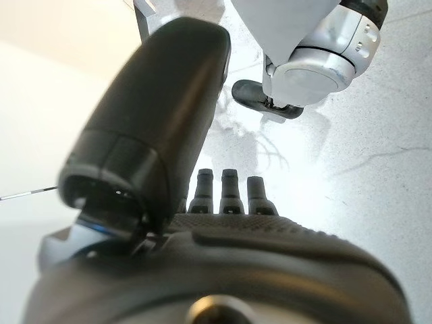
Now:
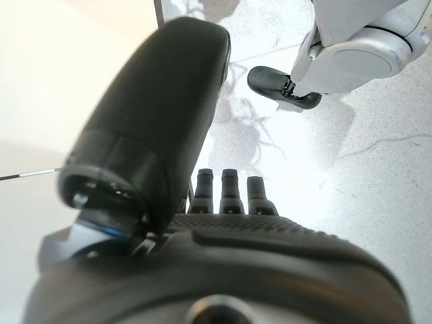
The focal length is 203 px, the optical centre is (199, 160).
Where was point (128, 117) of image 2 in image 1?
on the gripper
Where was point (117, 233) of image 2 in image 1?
on the gripper
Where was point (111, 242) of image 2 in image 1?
on the gripper
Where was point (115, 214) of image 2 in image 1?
on the gripper
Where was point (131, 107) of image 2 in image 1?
on the gripper
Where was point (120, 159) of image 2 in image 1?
on the gripper
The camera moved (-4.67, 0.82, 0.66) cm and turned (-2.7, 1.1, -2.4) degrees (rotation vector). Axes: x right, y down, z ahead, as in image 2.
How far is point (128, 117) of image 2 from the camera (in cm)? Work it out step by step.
Same point in image 1: it moves with the camera, so can't triangulate
Depth by eye ≈ 5.0 cm
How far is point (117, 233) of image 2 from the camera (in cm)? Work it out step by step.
Same point in image 1: it moves with the camera, so can't triangulate
Depth by eye ≈ 5.6 cm
